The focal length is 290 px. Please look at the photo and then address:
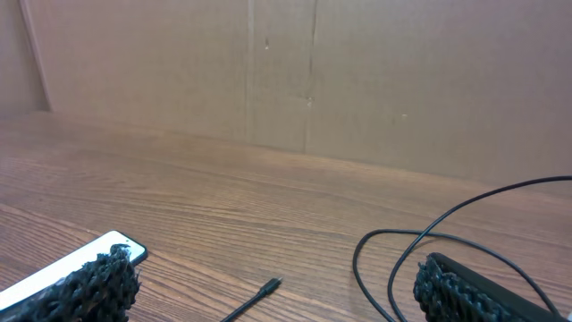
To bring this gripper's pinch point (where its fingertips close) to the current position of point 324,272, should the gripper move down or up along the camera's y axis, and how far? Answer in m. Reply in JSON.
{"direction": "down", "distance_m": 0.098}

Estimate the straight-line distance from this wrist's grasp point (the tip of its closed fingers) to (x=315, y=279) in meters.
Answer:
0.261

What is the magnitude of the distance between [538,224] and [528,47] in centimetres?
28.2

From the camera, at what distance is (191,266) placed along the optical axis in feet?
1.125

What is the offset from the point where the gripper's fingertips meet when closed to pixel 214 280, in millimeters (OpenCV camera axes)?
(-78, 101, 231)

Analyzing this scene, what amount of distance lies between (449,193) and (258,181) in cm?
34.5

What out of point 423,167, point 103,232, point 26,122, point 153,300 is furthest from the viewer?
point 26,122

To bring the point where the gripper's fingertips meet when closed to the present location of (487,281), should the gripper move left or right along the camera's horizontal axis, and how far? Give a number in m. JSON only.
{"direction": "right", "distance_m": 0.051}

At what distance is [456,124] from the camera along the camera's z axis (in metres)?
0.542

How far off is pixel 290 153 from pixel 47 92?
77.9 centimetres

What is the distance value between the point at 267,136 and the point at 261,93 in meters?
0.099

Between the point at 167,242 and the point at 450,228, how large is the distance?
402 mm

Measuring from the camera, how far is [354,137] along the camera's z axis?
2.014 ft

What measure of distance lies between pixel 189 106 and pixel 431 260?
2.322ft

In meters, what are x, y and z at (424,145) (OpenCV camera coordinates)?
(0.280, -0.029, 0.573)

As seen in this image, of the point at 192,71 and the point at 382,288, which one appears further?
the point at 192,71

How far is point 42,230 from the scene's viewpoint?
1.295 ft

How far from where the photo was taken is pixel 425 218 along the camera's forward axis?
447 mm

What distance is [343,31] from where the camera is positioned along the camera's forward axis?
0.549 meters

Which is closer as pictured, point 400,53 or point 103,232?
point 103,232

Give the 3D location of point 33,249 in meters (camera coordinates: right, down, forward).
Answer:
(-0.316, 0.113, 0.362)

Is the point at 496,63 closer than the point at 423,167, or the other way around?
the point at 496,63

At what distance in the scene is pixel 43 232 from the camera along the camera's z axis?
39.1cm

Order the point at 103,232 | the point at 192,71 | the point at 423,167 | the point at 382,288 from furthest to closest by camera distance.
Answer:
1. the point at 192,71
2. the point at 423,167
3. the point at 103,232
4. the point at 382,288

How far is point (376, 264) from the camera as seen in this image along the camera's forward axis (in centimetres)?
35.5

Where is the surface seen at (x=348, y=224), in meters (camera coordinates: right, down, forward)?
(0.095, 0.095, 0.429)

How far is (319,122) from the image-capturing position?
627 millimetres
